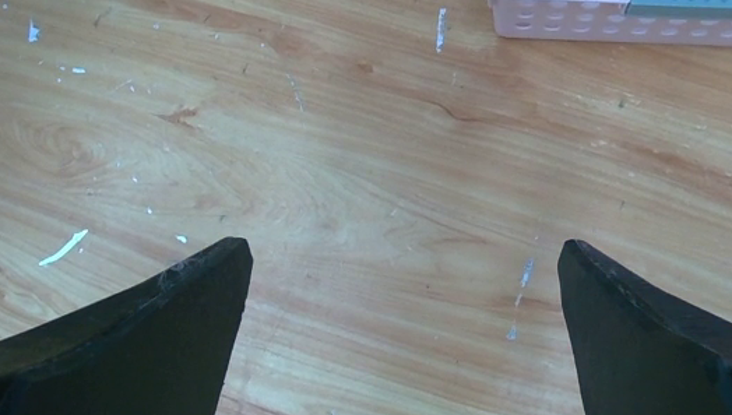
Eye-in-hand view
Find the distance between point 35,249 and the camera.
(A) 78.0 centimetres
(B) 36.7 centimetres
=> B
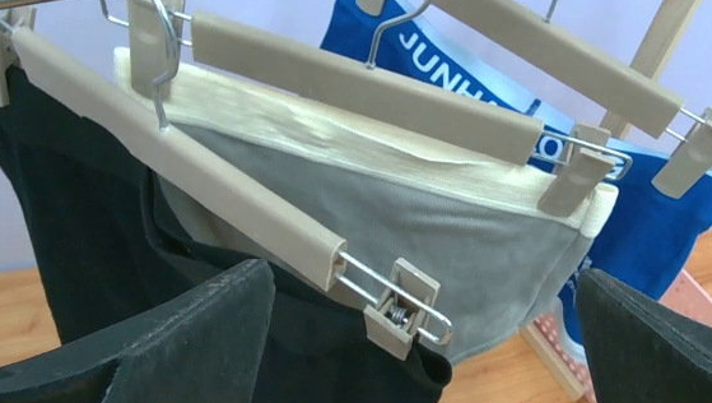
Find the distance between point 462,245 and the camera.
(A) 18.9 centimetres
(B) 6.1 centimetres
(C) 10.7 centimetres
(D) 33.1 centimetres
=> D
